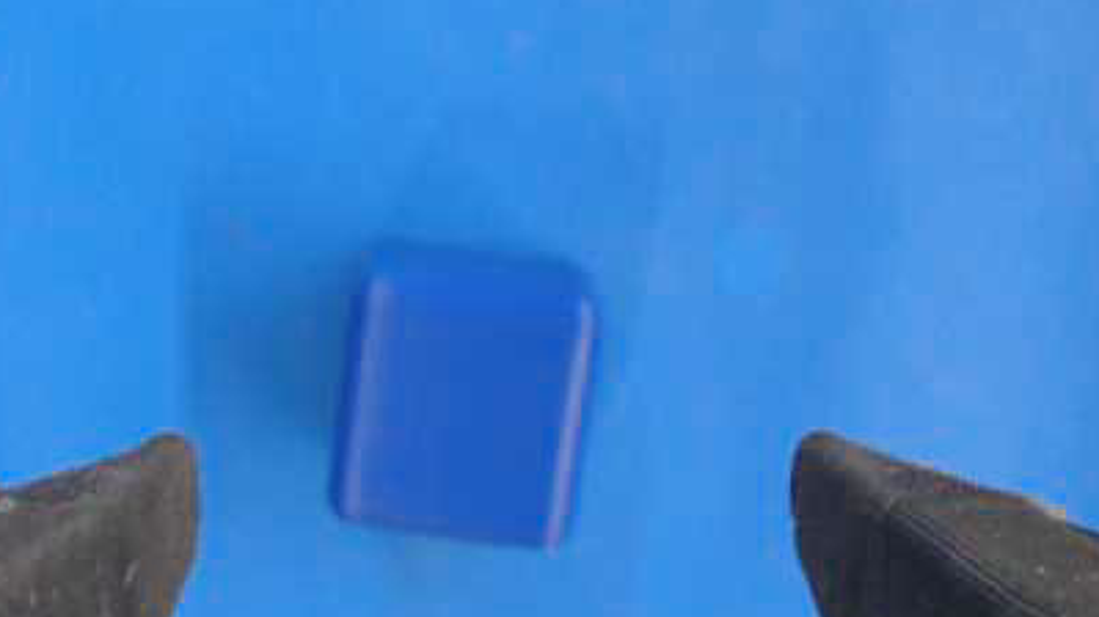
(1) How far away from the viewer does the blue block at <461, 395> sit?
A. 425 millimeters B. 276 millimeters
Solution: B
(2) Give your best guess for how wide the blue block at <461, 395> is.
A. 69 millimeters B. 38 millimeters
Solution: B
